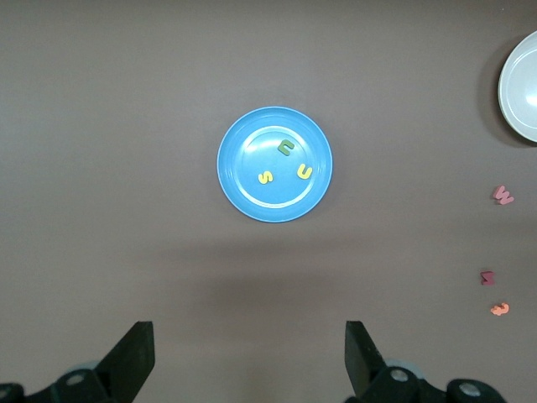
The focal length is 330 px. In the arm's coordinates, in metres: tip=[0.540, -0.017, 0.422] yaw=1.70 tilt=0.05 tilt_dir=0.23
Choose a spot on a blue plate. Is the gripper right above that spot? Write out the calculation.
Blue plate: at (274, 154)
Going straight down, the gripper lands at: (264, 207)
Gap right in the image ≈ 0.021 m
Gap up in the image ≈ 0.091 m
Image right, in the arm's axes = (cos(yaw), sin(yaw)) = (cos(1.70), sin(1.70)) = (-0.129, 0.992)
Image up, in the arm's axes = (-sin(yaw), cos(yaw)) = (-0.992, -0.129)
Move = gap right × image right + gap up × image up = 0.021 × (-0.129, 0.992) + 0.091 × (-0.992, -0.129) = (-0.093, 0.009) m
Goal = tip + move = (0.540, -0.017) + (-0.093, 0.009) = (0.447, -0.008) m
Length of the move = √((-0.093)² + 0.009²) = 0.093 m
Lined up (within 0.02 m)? 0.093 ≥ 0.02, so no
